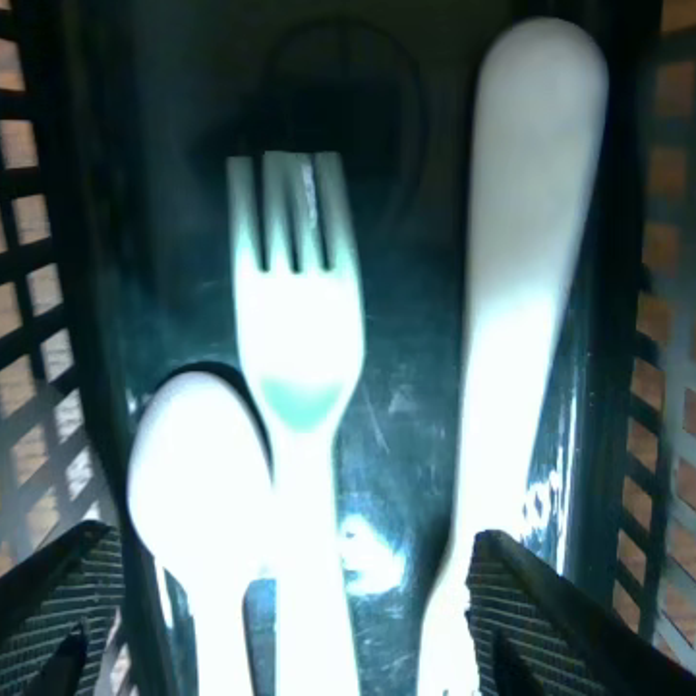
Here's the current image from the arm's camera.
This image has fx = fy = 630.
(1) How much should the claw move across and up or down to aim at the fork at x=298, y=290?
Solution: You'd go 0.1cm to the right and 3.0cm up.
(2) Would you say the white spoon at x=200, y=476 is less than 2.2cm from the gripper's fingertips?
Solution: no
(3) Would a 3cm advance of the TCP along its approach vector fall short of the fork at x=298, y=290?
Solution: yes
